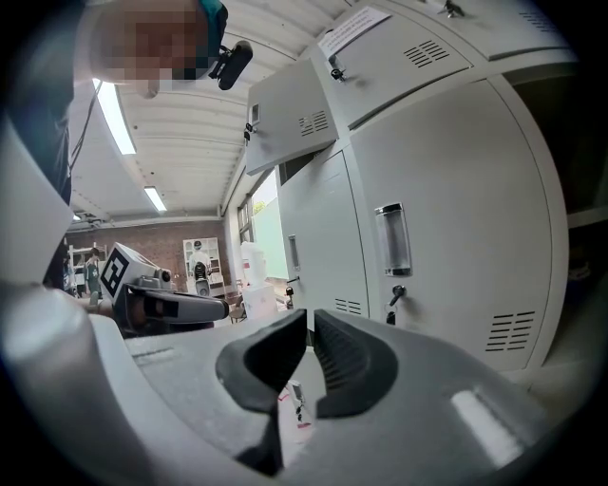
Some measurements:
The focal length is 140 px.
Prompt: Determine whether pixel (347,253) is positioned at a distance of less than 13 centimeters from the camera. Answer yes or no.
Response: No.

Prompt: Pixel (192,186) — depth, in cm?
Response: 271.3 centimeters.

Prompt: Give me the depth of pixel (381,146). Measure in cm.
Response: 19.8 centimeters.

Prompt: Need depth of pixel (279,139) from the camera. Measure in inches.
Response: 12.9 inches.

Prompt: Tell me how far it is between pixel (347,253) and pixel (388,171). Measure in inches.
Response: 6.7 inches.

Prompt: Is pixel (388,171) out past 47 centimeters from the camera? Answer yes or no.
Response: No.

